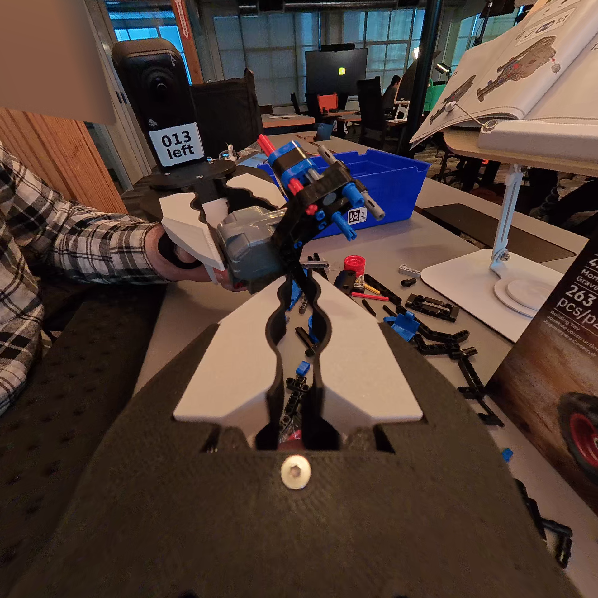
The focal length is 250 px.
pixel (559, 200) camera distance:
156.9 centimeters.
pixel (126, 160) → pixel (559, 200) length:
507.0 centimeters.
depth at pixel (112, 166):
352.9 centimeters.
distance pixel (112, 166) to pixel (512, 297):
470.7 centimeters.
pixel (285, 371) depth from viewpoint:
25.1 centimeters.
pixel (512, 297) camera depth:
29.9 centimeters.
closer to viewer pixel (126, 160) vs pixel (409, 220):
Pixel (409, 220).
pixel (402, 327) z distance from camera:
27.3 centimeters.
